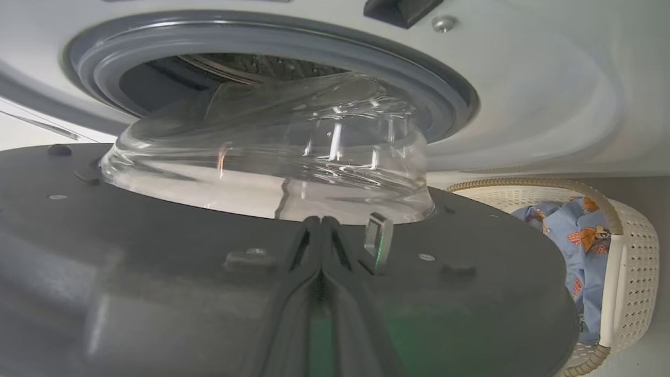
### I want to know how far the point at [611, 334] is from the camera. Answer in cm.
35.8 cm

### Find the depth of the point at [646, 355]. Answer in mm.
410 mm

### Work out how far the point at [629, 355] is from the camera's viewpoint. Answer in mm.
427 mm

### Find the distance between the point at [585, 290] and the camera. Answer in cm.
41.2 cm

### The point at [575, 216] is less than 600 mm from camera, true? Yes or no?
Yes

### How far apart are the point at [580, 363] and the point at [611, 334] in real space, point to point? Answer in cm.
4.8 cm

